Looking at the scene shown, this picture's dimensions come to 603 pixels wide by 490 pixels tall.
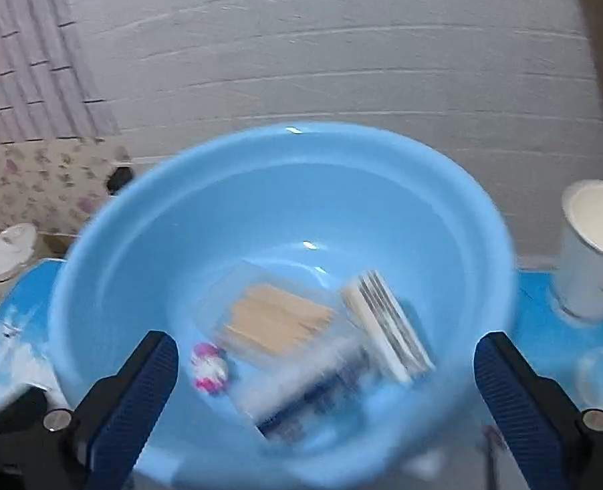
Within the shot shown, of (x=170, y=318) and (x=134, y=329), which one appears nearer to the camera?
(x=134, y=329)

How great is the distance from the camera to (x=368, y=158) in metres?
0.283

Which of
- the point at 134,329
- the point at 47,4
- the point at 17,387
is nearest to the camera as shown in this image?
the point at 134,329

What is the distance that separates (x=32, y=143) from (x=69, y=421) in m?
1.174

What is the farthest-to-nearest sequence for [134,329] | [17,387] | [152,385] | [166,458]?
1. [17,387]
2. [134,329]
3. [166,458]
4. [152,385]

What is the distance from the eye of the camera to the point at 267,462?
134 mm

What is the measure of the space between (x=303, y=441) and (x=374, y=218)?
0.161 metres

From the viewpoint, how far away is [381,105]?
66.6 centimetres

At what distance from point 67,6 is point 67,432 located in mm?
881

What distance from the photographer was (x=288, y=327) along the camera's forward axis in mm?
272

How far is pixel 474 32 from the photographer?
52.8cm

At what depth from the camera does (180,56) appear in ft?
2.229

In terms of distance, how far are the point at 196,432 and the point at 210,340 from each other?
0.079 meters

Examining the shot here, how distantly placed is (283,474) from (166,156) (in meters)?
0.845

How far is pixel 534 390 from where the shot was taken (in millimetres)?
76

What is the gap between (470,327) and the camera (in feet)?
0.545

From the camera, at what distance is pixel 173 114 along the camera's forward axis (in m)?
0.781

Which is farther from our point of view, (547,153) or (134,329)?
(547,153)

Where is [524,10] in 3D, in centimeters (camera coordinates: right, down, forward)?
(33.4, -35.2, 47.5)

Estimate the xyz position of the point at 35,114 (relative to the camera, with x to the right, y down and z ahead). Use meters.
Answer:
(-0.703, -0.326, 0.868)

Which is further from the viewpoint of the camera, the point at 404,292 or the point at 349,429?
the point at 404,292

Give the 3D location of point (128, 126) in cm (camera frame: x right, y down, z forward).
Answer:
(-39.1, -25.9, 82.9)

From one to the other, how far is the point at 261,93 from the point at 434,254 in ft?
1.832
